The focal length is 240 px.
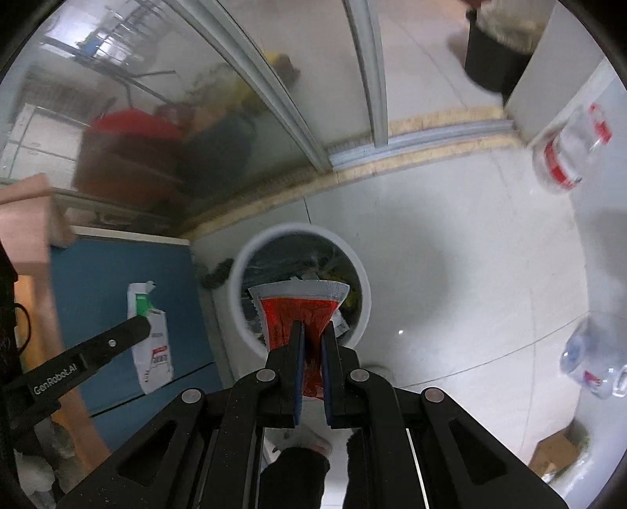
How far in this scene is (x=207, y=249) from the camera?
0.771m

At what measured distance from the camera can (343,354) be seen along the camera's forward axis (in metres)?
0.096

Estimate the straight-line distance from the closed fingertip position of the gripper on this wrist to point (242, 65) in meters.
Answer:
0.332

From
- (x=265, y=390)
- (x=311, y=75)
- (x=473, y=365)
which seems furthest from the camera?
(x=473, y=365)

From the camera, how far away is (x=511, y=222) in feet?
1.660

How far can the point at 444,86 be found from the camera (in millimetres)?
550

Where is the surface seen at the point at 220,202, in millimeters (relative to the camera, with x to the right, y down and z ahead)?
(-297, -204, 726)

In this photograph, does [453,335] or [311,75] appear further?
[453,335]

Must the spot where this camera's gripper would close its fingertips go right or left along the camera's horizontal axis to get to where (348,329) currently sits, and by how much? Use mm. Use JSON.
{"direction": "right", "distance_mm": 60}

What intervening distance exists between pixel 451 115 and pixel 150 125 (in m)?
0.787

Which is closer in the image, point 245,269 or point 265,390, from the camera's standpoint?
point 265,390

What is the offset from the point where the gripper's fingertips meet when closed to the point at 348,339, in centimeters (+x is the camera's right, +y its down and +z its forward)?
(5.7, 8.1, 24.0)

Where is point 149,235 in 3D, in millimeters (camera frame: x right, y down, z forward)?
(-418, -77, 519)

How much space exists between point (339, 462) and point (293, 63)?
3.478 ft

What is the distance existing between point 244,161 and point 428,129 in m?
0.533

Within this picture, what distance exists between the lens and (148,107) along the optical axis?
25.4 cm

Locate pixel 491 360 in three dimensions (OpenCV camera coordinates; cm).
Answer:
(51.6, 27.2, 51.4)

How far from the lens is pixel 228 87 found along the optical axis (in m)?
0.282

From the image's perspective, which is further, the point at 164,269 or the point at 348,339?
the point at 164,269

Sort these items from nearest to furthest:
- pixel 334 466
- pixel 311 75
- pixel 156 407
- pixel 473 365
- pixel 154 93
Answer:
pixel 154 93 < pixel 311 75 < pixel 156 407 < pixel 473 365 < pixel 334 466

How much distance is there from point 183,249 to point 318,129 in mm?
497

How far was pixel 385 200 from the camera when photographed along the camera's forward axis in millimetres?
616

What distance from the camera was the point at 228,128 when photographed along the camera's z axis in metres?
0.390

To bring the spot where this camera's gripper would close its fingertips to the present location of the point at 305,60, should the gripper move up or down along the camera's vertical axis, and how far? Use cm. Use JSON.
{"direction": "up", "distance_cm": 37.3}

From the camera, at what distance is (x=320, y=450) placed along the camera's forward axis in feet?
1.945

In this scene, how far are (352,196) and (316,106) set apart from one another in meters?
0.279

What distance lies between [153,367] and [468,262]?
0.819 m
